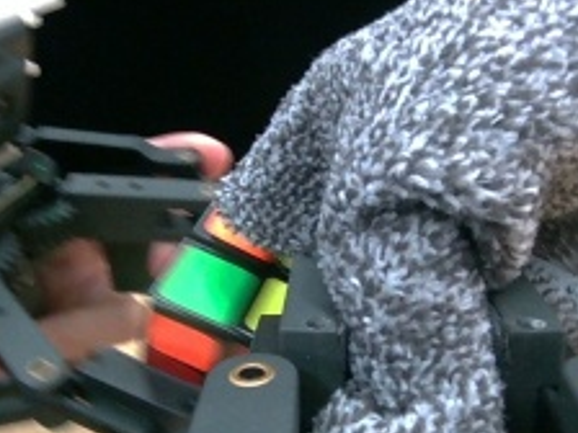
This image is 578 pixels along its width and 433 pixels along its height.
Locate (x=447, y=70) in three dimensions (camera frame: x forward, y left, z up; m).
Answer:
(0.072, -0.021, 0.019)

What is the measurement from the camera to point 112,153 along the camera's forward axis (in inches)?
8.36

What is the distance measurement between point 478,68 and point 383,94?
0.013m

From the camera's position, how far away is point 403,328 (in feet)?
0.227

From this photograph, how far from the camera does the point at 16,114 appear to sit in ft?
0.579

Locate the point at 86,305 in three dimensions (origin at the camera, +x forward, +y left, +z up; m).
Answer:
(0.213, 0.073, -0.033)

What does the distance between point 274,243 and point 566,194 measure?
5.2 centimetres

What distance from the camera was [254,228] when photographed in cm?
10.7

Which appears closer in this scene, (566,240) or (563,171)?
(563,171)

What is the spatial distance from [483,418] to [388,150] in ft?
0.117

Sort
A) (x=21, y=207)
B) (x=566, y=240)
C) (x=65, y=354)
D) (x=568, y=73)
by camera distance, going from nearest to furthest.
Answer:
(x=568, y=73)
(x=566, y=240)
(x=21, y=207)
(x=65, y=354)

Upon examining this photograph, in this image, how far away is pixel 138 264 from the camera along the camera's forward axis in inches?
8.29

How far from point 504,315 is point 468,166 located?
0.021 meters

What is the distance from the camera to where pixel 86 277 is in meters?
0.214

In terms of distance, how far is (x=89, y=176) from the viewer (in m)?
0.196

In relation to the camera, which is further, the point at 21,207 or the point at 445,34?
the point at 21,207

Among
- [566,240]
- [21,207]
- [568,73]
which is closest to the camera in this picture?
[568,73]

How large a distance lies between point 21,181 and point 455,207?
0.152 m

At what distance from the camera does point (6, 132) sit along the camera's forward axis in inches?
6.95

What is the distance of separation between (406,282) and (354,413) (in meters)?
0.018

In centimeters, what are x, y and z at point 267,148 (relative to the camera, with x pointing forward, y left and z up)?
(10.1, 0.3, 1.2)

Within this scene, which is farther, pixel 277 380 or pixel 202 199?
pixel 202 199

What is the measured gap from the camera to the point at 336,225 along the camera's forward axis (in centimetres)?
7.8
